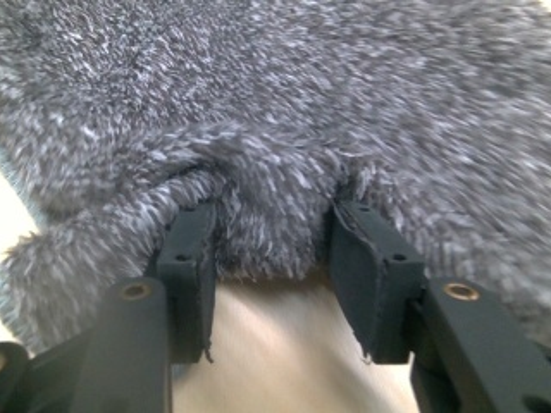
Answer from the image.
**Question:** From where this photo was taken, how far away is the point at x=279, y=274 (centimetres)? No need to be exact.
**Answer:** 10 centimetres from the camera.

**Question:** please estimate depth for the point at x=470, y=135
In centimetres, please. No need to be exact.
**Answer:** The point at x=470, y=135 sits about 13 centimetres away.

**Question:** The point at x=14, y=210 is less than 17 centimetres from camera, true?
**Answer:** yes

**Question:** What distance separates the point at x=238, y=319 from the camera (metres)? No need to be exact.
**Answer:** Roughly 0.12 metres from the viewpoint.

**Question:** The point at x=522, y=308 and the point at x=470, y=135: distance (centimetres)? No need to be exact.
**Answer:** My estimate is 6 centimetres.

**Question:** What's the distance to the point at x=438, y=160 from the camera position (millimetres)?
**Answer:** Somewhere near 120 millimetres.

